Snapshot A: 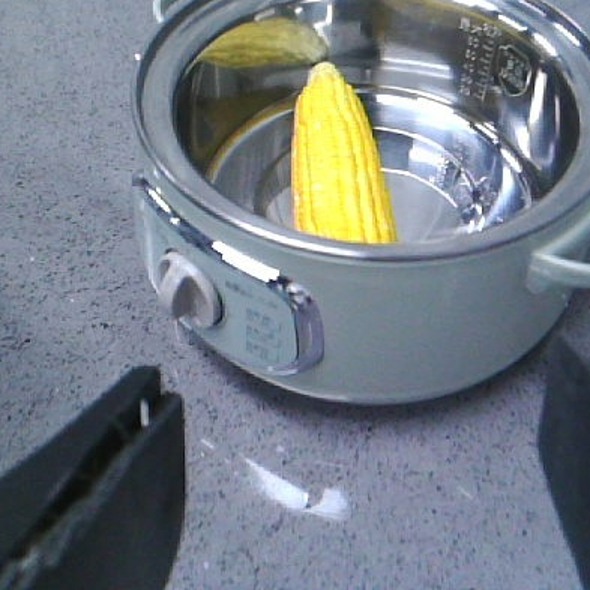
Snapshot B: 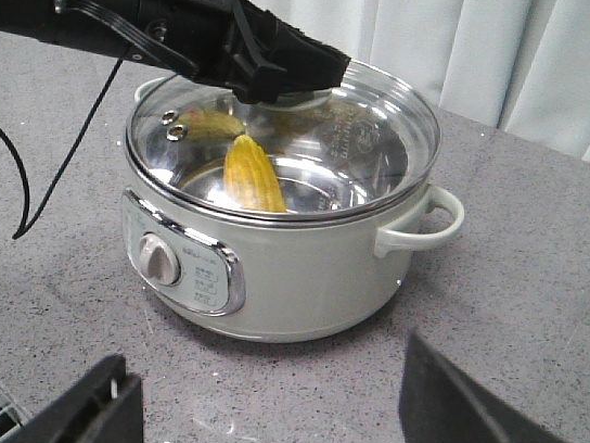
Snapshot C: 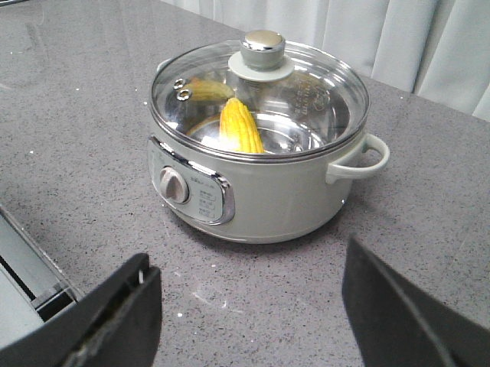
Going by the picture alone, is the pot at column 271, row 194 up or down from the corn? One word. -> down
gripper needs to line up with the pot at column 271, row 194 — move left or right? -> right
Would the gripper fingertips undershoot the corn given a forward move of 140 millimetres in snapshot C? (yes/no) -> yes
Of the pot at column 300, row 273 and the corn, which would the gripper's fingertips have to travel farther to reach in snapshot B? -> the corn
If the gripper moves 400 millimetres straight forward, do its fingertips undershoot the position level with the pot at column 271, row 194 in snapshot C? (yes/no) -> no
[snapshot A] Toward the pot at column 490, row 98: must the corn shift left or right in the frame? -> right
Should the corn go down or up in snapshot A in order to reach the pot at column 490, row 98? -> up
